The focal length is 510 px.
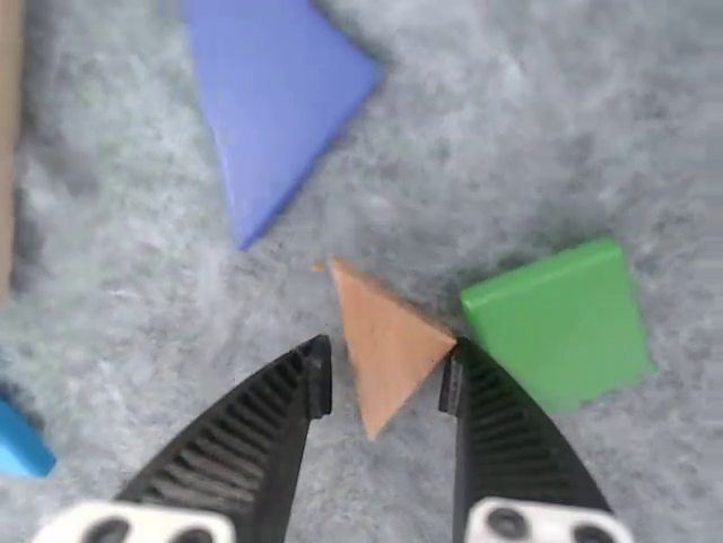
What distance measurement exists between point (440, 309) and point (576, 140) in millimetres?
48

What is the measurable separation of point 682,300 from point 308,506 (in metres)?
0.112

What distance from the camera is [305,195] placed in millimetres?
114

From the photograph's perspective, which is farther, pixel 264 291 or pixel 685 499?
pixel 685 499

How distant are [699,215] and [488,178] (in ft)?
0.165

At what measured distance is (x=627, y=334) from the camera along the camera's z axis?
12.0cm

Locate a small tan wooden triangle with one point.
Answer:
[388, 341]

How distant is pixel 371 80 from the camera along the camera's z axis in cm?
10.4

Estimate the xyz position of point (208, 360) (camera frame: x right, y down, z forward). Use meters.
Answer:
(-0.037, 0.023, 0.127)

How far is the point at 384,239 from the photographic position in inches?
4.63

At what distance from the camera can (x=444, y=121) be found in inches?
4.28

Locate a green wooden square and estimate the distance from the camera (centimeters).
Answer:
(557,324), 11.9 centimeters

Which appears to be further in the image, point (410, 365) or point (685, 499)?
point (685, 499)

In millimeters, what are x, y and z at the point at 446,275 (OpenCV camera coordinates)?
(21, 2, 121)

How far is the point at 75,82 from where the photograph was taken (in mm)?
104

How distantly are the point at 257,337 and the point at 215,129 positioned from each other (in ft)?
0.163

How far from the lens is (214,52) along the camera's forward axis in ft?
0.335

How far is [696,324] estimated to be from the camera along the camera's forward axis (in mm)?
128
